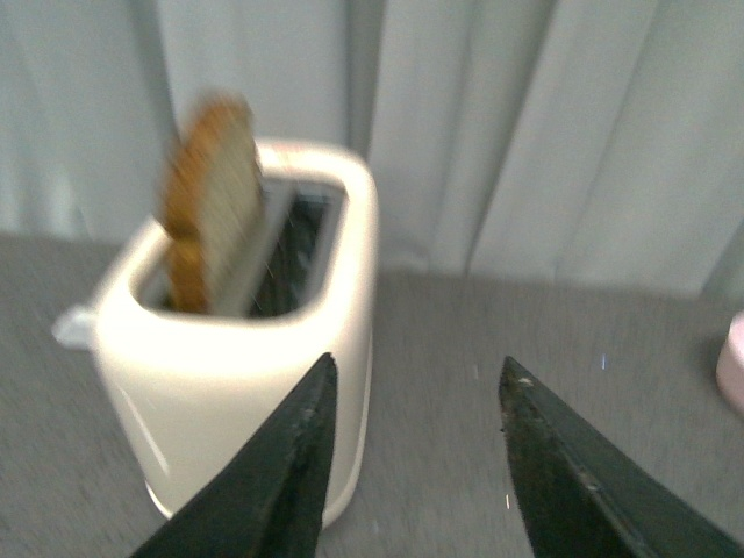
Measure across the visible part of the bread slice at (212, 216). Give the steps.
True size ≈ 9.7 cm
Opposite edges: (212, 98), (212, 303)
Size in pixels = 303 - 98 = 205 px
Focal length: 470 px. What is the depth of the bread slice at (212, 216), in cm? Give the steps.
Distance = focal length · true size / size in pixels = 470 · 9.7 / 205 = 22.2 cm
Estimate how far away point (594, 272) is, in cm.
52.3
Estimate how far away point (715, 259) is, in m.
0.504
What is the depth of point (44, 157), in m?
0.490
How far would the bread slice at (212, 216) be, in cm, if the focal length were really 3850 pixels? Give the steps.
Distance = focal length · true size / size in pixels = 3850 · 9.7 / 205 = 182.2 cm
